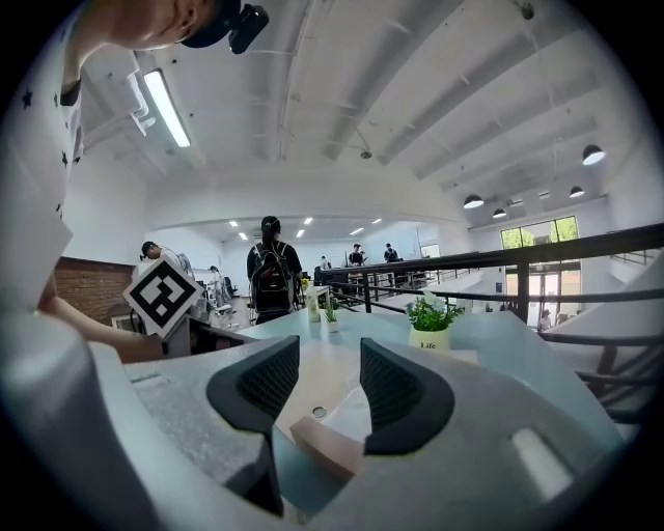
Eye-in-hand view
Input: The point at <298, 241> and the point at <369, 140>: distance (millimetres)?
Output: About 3459mm.
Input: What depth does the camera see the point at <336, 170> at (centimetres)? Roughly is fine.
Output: About 335cm.
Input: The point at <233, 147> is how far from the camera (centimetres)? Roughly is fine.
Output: About 233cm.
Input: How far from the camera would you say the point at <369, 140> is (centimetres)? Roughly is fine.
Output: About 279cm.
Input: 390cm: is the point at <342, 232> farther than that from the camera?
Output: Yes.
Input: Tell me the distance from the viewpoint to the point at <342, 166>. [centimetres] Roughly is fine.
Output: About 341cm.
